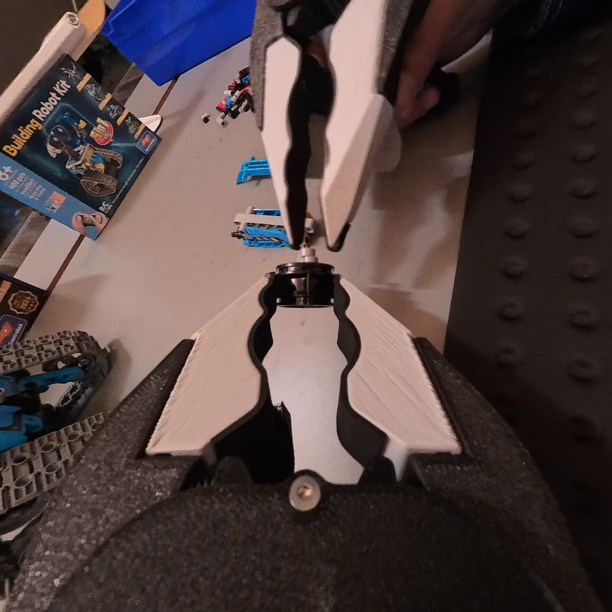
Operator: what is distance of the dark studded strip at pixel (x=559, y=297) to the camera
(a) 9.4 inches
(b) 18.5 inches
(c) 2.4 inches
(d) 4.8 inches
Robot: d
Operator: Out of the kit box at pixel (x=66, y=149) and the grey table at pixel (x=173, y=282), which is closer in?
(a) the grey table
(b) the kit box
Robot: a
Operator: I'd like the distance from the camera to the spot at pixel (x=181, y=439).
(a) 2.5 inches
(b) 1.6 inches
Robot: a
Operator: Seen from the camera, which is farther off, the small black wheel at pixel (x=304, y=292) or the blue bin at pixel (x=185, y=18)?
(a) the blue bin
(b) the small black wheel
Robot: a
Operator: Let me check the distance from the kit box at pixel (x=66, y=149) to the grey table at pixel (x=173, y=282).
(a) 10.2 inches
(b) 5.3 inches
Robot: a
Operator: Measure the straight-line distance from the small black wheel at pixel (x=304, y=292) to the blue bin at pixel (x=185, y=18).
(a) 57.1 inches
(b) 21.9 inches
(c) 35.3 inches
Robot: b
Operator: Is the spot at pixel (x=112, y=162) less than 40 inches out from the lens?
(a) No
(b) Yes
Robot: b
